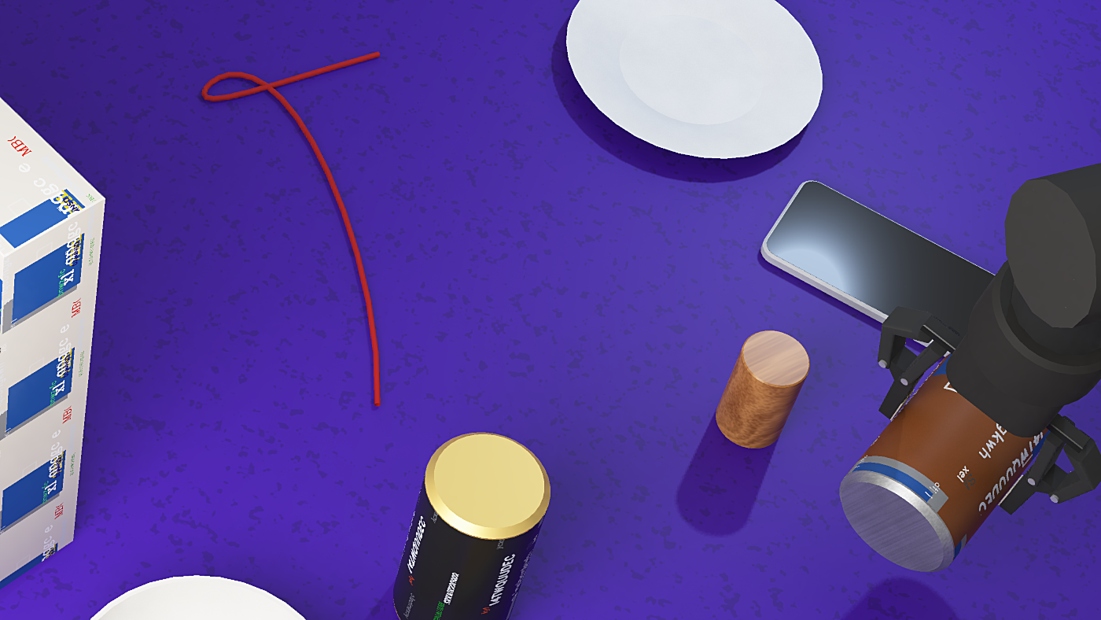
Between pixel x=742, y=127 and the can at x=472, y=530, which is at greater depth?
It's pixel x=742, y=127.
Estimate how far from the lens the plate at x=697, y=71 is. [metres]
The depth is 1.73 meters.
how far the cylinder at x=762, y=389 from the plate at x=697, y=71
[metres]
About 0.30 meters, straight-line.
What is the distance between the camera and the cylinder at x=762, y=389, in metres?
Roughly 1.51 meters.
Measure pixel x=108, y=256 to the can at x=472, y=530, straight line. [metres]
The distance is about 0.34 meters.
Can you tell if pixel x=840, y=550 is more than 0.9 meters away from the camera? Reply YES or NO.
YES
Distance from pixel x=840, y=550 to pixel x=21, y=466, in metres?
They're about 0.48 meters apart.
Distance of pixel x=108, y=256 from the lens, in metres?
1.55 meters, roughly.
